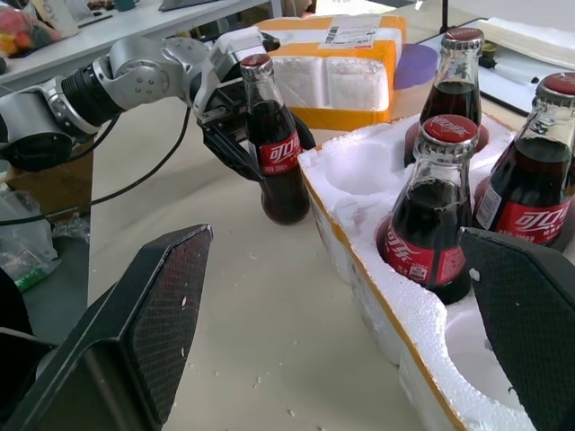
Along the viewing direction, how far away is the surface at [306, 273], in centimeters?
34 cm
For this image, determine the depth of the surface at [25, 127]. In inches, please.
14 in
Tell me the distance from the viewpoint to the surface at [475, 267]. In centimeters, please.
9 cm
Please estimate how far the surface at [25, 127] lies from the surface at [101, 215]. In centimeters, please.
14 cm
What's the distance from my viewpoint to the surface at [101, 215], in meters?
0.45 m
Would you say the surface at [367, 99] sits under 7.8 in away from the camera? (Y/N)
N
